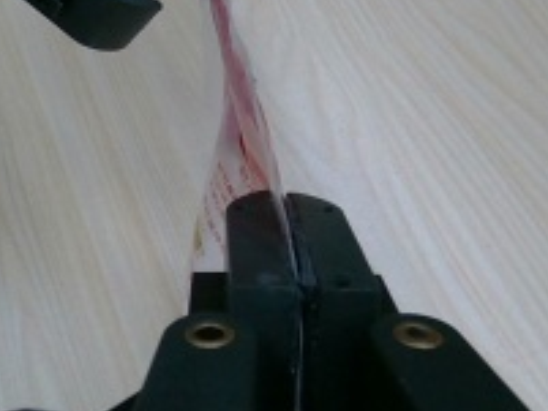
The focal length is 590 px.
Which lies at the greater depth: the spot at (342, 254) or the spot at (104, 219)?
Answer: The spot at (104, 219) is the farther one.
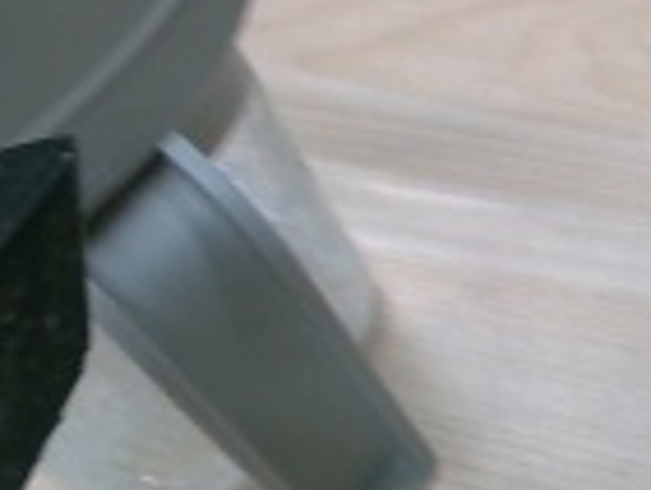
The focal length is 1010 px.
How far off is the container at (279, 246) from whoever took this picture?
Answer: The container at (279, 246) sits about 12.2 cm away.
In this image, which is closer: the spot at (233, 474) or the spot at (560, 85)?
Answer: The spot at (233, 474), by the look of it.
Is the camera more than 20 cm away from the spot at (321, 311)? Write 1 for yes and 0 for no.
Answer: 0
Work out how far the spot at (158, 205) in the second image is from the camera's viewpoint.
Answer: Its depth is about 11.9 cm.
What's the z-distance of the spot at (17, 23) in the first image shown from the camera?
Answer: The spot at (17, 23) in the first image shown sits about 33.1 cm away.
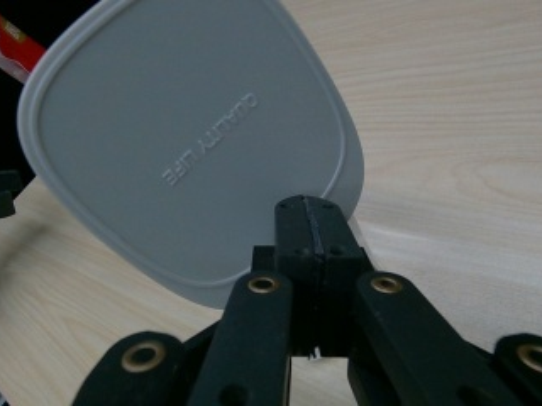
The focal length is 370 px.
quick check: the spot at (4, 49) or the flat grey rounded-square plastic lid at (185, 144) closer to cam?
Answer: I'd say the flat grey rounded-square plastic lid at (185, 144).
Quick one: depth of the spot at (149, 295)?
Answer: The camera is 28.4 cm from the spot at (149, 295).
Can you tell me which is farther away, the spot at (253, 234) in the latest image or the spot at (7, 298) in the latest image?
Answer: Probably the spot at (7, 298) in the latest image.
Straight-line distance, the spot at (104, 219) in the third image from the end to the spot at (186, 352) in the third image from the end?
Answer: Somewhere around 23.6 cm.
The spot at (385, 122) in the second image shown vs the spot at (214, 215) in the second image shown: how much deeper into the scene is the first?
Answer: Something like 12.3 cm.
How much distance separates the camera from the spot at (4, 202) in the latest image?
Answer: Estimated at 34.6 cm.
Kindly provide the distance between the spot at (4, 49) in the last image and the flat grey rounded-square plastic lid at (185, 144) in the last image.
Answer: Just about 15.7 cm.
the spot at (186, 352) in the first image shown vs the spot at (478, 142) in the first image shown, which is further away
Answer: The spot at (478, 142) in the first image shown is further.
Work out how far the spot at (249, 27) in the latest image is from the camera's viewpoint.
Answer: The camera is 9.0 cm from the spot at (249, 27) in the latest image.
